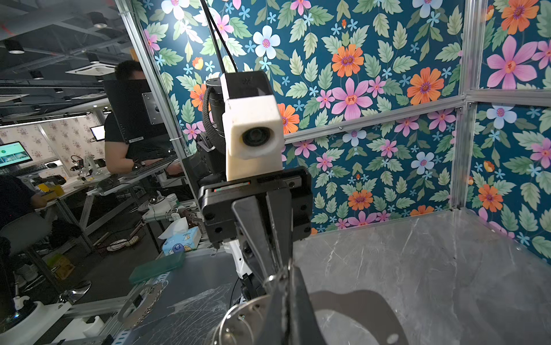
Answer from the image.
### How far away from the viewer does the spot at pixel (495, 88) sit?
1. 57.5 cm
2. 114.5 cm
1. 57.5 cm

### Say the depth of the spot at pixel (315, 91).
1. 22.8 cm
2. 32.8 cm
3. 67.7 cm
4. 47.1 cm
3. 67.7 cm

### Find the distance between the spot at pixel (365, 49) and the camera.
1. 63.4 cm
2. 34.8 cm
1. 63.4 cm

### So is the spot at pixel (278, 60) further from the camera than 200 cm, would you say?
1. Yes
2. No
2. No

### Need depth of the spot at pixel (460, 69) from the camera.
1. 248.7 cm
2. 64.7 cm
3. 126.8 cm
2. 64.7 cm

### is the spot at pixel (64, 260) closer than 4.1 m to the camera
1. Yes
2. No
1. Yes

